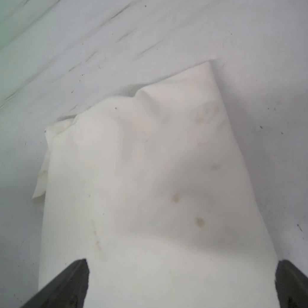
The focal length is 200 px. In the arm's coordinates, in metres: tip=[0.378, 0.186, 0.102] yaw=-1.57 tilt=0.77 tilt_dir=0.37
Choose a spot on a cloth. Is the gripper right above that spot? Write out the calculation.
Cloth: pixel (150, 180)
Spot straight below the gripper: (212, 241)
Offset right in the picture ≈ -0.055 m
Offset up in the picture ≈ 0.051 m
Picture right, in the arm's axes = (cos(yaw), sin(yaw)) = (cos(-1.57), sin(-1.57)) = (0.001, -1.000)
Picture up, in the arm's axes = (-sin(yaw), cos(yaw)) = (1.000, 0.001)
Move = offset right × picture right + offset up × picture up = -0.055 × (0.001, -1.000) + 0.051 × (1.000, 0.001) = (0.051, 0.055) m
Target = tip + move = (0.378, 0.186) + (0.051, 0.055) = (0.429, 0.241) m
Distance to move = √(0.051² + 0.055²) = 0.075 m
Lined up (within 0.02 m)? 0.075 ≥ 0.02, so no
